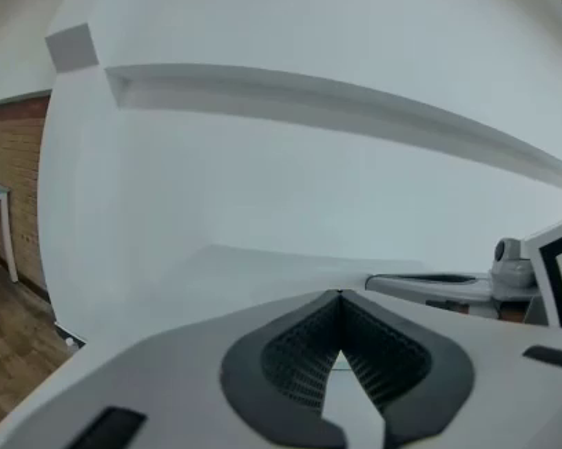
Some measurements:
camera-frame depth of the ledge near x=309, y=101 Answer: 86.4 centimeters
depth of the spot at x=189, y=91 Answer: 90.5 centimeters
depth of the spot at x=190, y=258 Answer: 104.9 centimeters
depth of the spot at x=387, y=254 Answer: 97.0 centimeters
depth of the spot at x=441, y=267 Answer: 95.3 centimeters
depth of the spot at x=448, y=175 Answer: 85.2 centimeters
